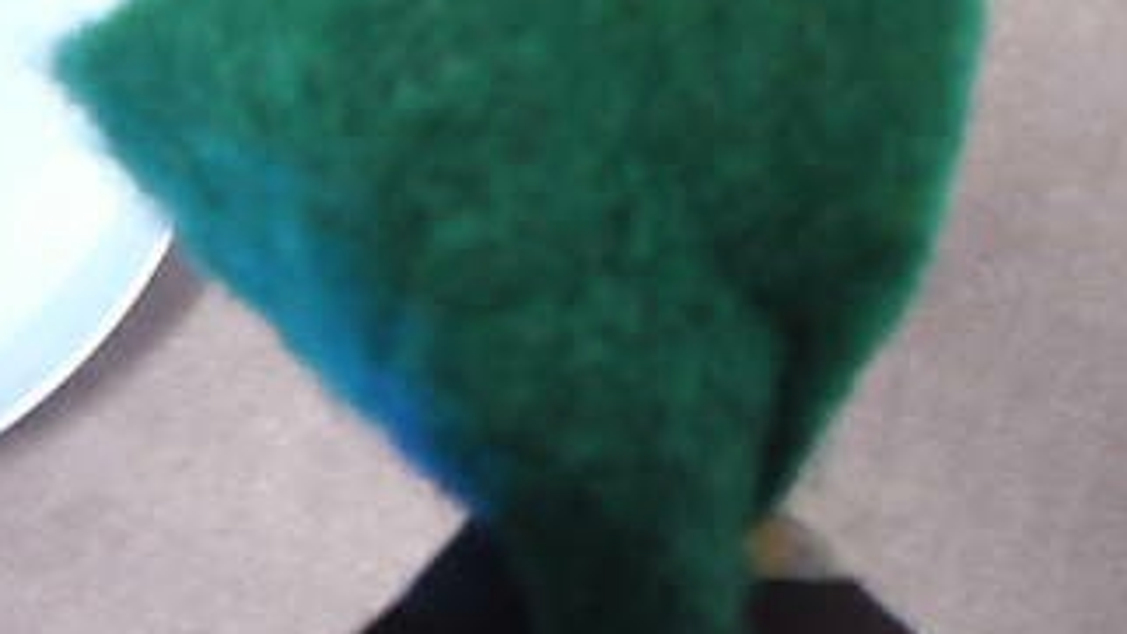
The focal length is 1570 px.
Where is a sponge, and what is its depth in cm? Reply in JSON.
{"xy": [558, 120], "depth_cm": 9.2}
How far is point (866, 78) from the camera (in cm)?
9.7
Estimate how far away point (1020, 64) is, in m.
0.41
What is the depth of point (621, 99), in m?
0.09
